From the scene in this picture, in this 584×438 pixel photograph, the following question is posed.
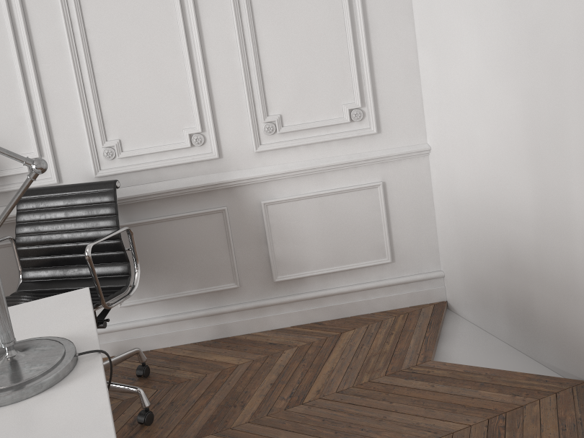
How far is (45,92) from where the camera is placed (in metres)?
2.83

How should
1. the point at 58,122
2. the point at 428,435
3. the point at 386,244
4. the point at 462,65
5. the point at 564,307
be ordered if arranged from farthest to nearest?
the point at 386,244 > the point at 58,122 > the point at 462,65 > the point at 564,307 > the point at 428,435

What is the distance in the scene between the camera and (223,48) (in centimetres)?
285

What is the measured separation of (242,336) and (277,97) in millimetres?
1176

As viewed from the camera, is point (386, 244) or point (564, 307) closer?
point (564, 307)

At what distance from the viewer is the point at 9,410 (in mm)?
1294

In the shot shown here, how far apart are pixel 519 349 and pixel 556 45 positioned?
131 cm

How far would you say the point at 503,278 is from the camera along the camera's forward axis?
2771 millimetres

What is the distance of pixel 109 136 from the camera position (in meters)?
2.91

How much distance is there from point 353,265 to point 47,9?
186 cm

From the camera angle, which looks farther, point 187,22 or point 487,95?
point 187,22

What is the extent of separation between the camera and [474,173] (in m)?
2.77

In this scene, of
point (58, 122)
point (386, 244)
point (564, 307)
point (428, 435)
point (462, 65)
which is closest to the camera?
point (428, 435)

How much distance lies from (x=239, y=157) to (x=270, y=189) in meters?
0.22

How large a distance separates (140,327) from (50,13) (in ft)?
5.03

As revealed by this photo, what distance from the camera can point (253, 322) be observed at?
3.20 meters

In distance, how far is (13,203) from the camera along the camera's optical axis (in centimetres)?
135

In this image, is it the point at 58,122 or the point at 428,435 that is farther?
the point at 58,122

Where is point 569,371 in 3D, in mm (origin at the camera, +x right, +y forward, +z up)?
(1054, 2531, -574)

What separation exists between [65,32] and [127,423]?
66.2 inches

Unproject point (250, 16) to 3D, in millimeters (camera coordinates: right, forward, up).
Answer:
(-188, 2818, 916)

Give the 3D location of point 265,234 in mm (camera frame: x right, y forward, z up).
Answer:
(-128, 3107, -75)

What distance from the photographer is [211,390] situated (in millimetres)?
2746
